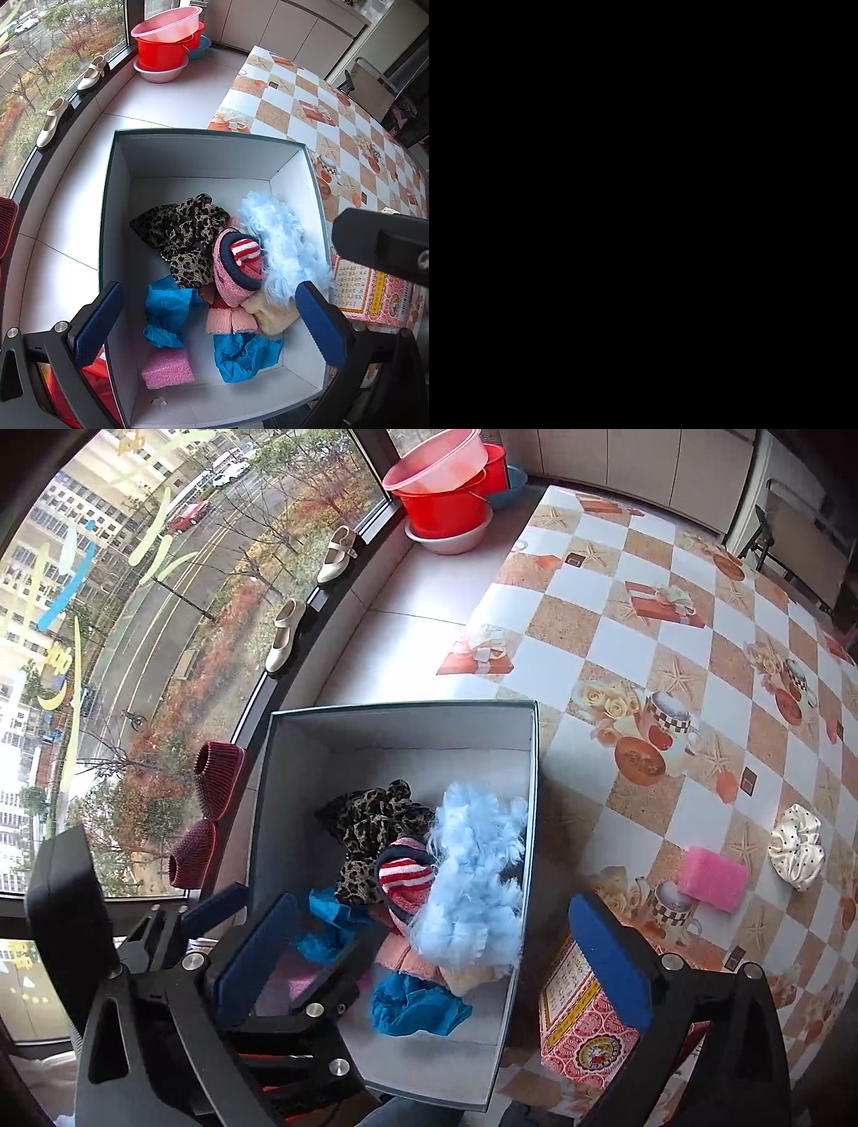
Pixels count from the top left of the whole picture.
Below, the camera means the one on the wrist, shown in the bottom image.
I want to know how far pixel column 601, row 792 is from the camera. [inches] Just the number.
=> 10.3
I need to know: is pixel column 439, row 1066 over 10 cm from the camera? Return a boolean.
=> true
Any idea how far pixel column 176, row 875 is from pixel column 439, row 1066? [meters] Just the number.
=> 0.924
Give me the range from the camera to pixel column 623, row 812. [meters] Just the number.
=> 0.252
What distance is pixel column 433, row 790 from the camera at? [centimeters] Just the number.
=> 29.8
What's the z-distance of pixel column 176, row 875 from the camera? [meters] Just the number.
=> 0.737
